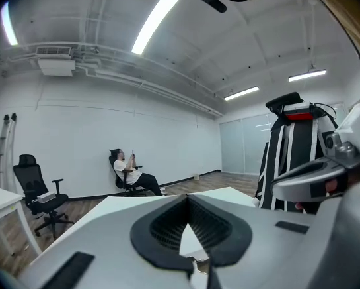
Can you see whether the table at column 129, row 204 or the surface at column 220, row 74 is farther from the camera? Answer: the surface at column 220, row 74
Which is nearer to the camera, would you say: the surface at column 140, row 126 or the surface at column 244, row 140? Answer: the surface at column 140, row 126
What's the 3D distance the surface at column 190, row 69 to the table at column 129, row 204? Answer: about 3.52 m
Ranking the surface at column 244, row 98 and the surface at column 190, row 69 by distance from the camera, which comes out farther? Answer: the surface at column 244, row 98
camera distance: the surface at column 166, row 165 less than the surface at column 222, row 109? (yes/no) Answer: yes
